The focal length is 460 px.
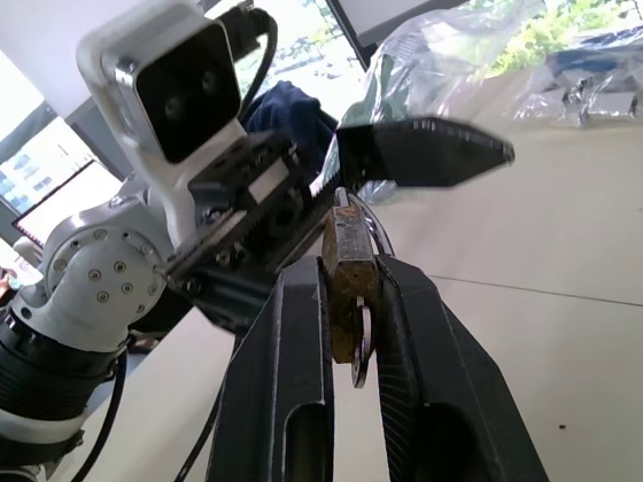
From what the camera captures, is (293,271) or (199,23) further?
(199,23)

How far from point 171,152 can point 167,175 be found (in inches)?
0.52

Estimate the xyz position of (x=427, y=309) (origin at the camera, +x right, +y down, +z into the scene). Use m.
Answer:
(0.017, 0.011, 0.073)

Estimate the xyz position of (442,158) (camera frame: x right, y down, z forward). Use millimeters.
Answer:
(43, -29, 161)

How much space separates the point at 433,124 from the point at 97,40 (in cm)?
11.6

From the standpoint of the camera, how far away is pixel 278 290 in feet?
0.26

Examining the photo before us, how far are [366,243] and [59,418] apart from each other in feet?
0.72

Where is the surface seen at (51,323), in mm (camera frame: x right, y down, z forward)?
(-129, 39, 211)

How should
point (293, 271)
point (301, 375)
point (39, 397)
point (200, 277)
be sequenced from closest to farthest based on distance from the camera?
point (301, 375), point (293, 271), point (200, 277), point (39, 397)

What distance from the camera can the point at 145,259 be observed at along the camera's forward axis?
21.6cm

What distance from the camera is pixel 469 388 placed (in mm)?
63

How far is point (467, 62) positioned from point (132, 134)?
1.543 feet

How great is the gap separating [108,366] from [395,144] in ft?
0.62

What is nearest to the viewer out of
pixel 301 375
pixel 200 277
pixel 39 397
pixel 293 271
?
pixel 301 375

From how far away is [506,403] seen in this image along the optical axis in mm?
62

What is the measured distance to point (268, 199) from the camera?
170 mm

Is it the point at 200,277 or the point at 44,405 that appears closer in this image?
the point at 200,277

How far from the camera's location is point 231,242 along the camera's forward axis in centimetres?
15.9

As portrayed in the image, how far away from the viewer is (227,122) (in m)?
0.17

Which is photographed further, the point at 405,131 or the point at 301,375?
the point at 405,131

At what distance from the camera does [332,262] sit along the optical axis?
9.0 cm

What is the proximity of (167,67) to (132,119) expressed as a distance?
0.02 metres

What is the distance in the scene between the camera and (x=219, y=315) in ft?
0.49
